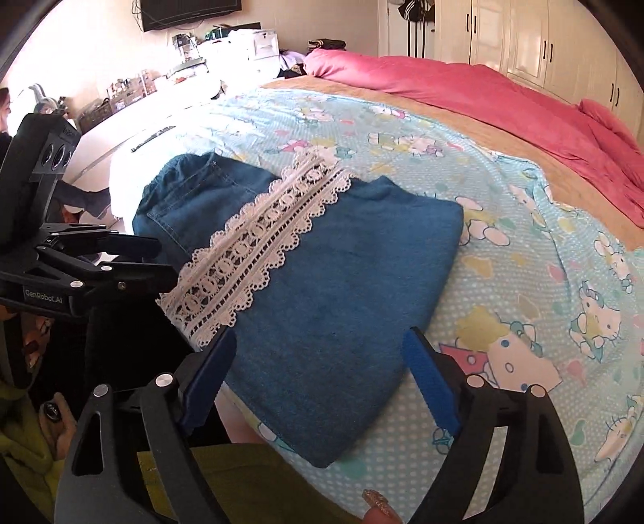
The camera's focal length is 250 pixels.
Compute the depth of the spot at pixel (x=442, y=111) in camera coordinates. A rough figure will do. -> 0.52 m
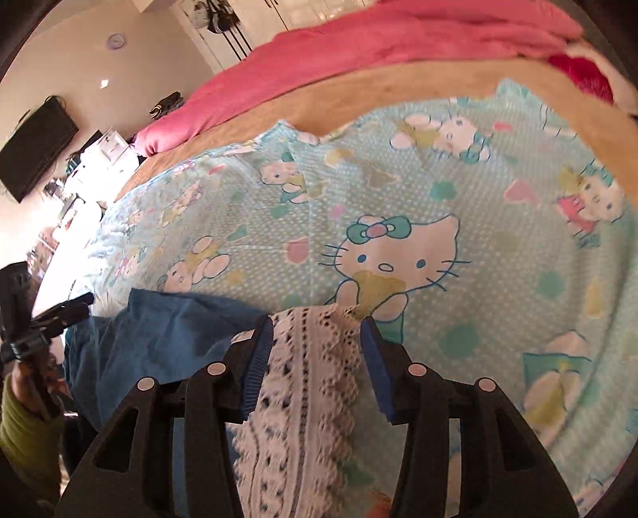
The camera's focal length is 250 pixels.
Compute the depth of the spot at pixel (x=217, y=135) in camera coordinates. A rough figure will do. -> 0.54 m
